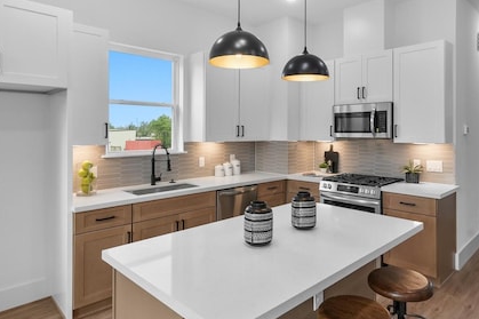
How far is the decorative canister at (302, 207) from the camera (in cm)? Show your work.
Opposite edges: (304, 189), (303, 230)
Real span ~ 23.7 cm
Apparent span = sqrt((304 - 303)**2 + (230 - 189)**2) = 41 px
Focal length ~ 350 px
Depth = focal length * real span / apparent span = 350 * 23.7 / 41 = 202.3 cm
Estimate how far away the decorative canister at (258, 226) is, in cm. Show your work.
Opposite edges: (258, 200), (258, 246)
Real span ~ 23.2 cm
Apparent span = 246 - 200 = 46 px
Depth = focal length * real span / apparent span = 350 * 23.2 / 46 = 176.5 cm
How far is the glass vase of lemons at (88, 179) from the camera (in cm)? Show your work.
Opposite edges: (85, 161), (89, 194)
Real span ~ 30.1 cm
Apparent span = sqrt((89 - 85)**2 + (194 - 161)**2) = 33 px
Depth = focal length * real span / apparent span = 350 * 30.1 / 33 = 319.2 cm
